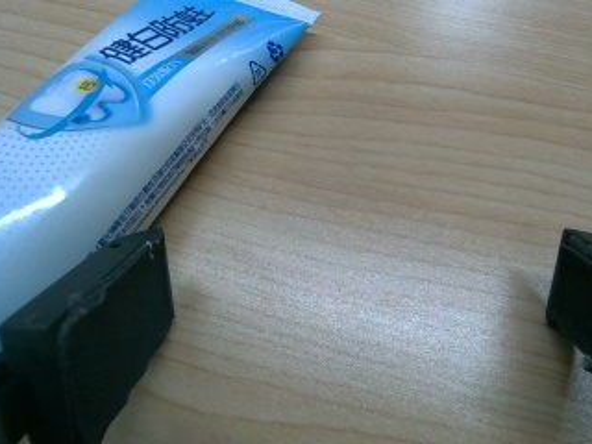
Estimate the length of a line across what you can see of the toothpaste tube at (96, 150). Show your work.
True size ≈ 4.2 cm
Opposite edges: (39, 86), (154, 216)
Size in the image = √((154 - 39)² + (216 - 86)²) = 174 px
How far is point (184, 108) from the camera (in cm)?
10.2
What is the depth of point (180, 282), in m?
0.104
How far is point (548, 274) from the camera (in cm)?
10.4
